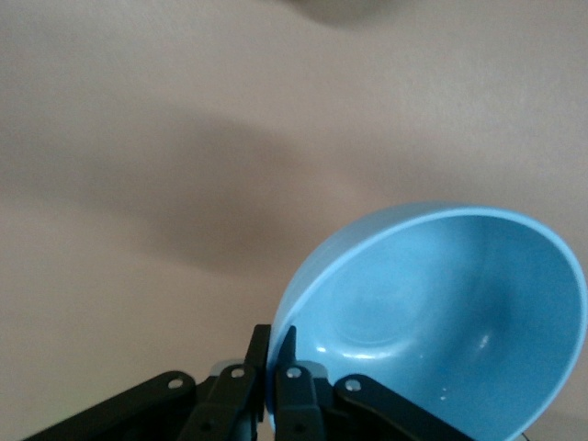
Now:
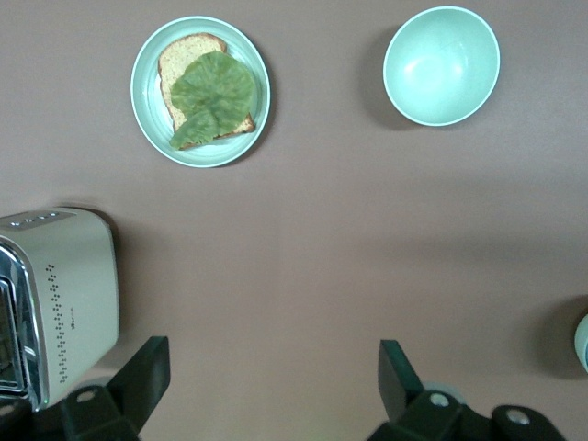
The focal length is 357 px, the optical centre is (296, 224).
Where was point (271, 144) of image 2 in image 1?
out of view
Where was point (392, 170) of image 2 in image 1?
[213, 67]
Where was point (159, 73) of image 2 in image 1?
out of view
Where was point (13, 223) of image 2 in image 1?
out of view
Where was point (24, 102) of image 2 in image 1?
out of view
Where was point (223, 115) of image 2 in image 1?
out of view
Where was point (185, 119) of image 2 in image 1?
out of view
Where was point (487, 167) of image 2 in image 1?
[369, 112]
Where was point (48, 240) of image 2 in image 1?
out of view
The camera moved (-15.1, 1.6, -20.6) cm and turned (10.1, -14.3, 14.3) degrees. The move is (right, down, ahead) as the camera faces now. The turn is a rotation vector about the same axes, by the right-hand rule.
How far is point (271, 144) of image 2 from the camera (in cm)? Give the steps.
Match in image 1: out of view, so can't triangulate
Depth by eye ≈ 51.7 cm
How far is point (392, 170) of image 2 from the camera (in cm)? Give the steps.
Match in image 1: (213, 67)
Lens distortion: small
With the camera's turn undone = (213, 67) rotated by (-10.1, 14.3, -14.3) degrees = (279, 153)
Parallax in x = 279 − 392 = -113 px
Pixels from centre = 279 − 296 = -17 px
Depth = (focal length × move right − pixels from centre × move ahead) ÷ parallax = (357 × (-15.1) − (-17) × (-20.6)) ÷ (-113) = (-5390.7 − 350.2) ÷ (-113) = -5740.9 ÷ (-113) = 50.8 cm
